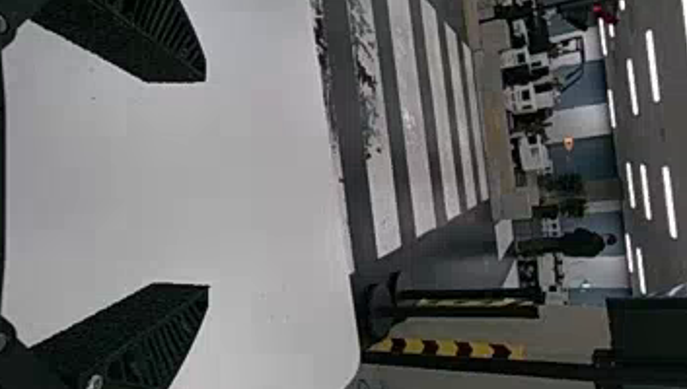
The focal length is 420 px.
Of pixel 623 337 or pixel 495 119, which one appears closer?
pixel 623 337

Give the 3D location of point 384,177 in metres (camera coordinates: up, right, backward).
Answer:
(0.112, 0.275, -2.819)

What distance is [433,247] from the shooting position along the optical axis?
11.877 ft

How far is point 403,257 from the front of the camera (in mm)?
2987

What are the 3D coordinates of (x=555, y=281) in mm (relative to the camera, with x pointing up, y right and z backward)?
(-2791, 6840, -13415)

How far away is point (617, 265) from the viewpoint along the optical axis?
1285.0 centimetres

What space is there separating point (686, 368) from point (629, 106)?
35.710ft

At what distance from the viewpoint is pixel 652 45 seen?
6944 mm

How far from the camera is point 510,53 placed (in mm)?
8493

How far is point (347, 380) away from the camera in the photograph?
674mm

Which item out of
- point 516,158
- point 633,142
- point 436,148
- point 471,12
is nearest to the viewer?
point 436,148

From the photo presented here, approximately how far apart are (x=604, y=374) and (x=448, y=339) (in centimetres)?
124.7

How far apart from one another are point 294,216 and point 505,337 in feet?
7.087

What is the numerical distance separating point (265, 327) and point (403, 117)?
9.554 feet

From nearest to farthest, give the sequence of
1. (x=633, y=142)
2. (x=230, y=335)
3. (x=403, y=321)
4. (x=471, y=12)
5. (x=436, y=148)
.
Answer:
(x=230, y=335), (x=403, y=321), (x=436, y=148), (x=471, y=12), (x=633, y=142)

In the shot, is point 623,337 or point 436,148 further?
point 436,148

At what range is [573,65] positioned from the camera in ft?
41.118

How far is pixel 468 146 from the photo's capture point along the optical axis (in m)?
5.286

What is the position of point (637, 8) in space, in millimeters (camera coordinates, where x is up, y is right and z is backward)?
(3551, 5607, -7681)

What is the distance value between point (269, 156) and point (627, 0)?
10792 mm

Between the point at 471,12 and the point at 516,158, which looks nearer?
the point at 471,12

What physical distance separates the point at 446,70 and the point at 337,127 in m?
2.867

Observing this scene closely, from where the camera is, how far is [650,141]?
8.141 m
